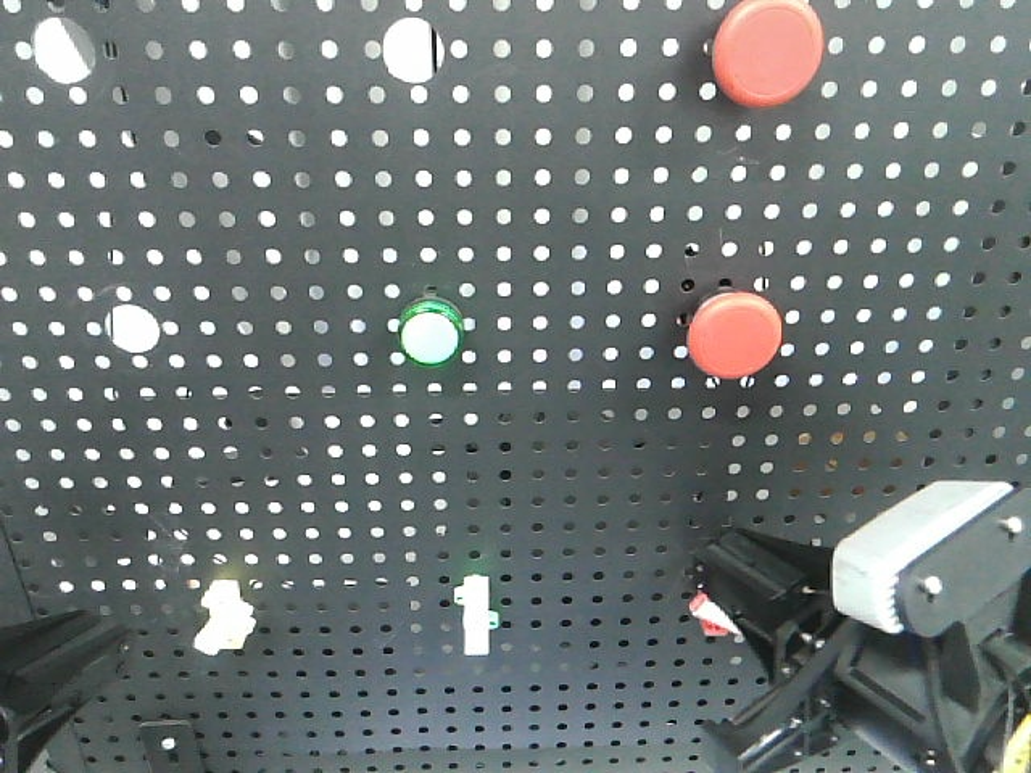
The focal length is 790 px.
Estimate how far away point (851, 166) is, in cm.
32.2
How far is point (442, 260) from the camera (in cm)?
33.1
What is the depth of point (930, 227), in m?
0.336
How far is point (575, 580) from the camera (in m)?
0.409
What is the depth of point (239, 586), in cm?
40.2
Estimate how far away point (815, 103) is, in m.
0.311
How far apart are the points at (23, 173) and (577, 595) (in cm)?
31.2
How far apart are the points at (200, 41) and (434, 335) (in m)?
0.139
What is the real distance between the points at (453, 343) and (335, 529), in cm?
12.1
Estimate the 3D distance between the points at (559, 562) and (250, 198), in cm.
22.6
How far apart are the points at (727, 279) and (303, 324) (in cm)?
18.2
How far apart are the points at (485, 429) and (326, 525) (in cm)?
9.4
